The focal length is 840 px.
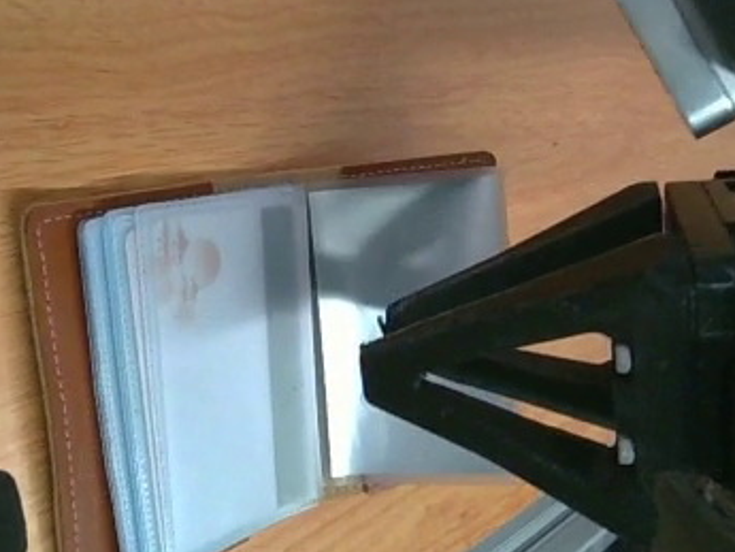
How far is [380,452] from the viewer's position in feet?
0.855

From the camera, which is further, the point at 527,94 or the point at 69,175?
the point at 527,94

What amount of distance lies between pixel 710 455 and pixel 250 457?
0.381ft

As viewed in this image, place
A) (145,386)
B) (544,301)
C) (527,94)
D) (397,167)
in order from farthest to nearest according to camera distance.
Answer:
(527,94) → (397,167) → (145,386) → (544,301)

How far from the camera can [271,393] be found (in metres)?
0.234

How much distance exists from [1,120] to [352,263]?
0.356ft

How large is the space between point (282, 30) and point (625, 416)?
144mm

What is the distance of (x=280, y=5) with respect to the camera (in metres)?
0.241

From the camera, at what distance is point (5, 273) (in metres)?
0.186

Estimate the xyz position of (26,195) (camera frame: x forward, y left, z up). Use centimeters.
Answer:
(18.8, 7.9, 1.9)

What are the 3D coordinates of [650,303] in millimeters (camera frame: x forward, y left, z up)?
(166, -55, -5)

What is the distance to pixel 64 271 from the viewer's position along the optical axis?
19.0 cm

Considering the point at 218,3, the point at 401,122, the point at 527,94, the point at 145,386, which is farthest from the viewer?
the point at 527,94

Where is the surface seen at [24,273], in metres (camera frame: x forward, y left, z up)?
(0.189, 0.079, 0.000)

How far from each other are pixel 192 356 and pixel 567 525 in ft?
0.808

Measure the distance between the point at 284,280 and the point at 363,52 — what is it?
0.279ft

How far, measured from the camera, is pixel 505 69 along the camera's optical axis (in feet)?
1.090

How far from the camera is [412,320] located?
8.59 inches

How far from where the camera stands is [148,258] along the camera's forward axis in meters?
0.200

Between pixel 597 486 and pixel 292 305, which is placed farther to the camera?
pixel 292 305

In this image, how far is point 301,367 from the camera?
0.242 m

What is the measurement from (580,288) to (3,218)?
12.7 cm

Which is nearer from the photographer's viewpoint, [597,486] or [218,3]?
[597,486]
